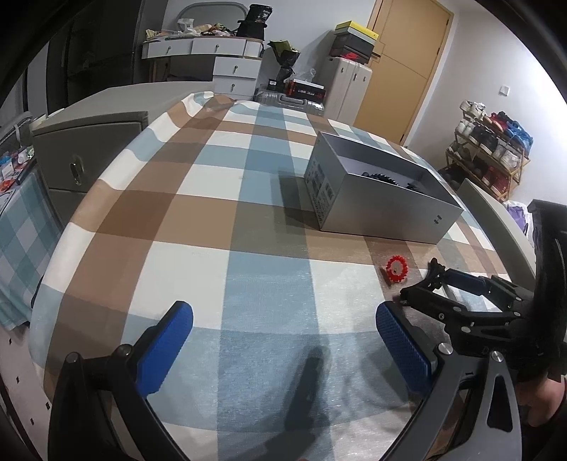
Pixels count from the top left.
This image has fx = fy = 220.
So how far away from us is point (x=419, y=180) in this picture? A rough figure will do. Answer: About 0.28 metres.
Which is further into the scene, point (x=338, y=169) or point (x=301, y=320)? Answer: Point (x=338, y=169).
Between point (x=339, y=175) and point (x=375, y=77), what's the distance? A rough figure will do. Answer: About 2.31 metres.
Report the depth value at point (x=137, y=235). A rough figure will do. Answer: About 0.15 metres.
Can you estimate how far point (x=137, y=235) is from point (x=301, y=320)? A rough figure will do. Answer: About 0.14 metres.
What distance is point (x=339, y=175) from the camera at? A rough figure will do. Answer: About 0.17 metres.
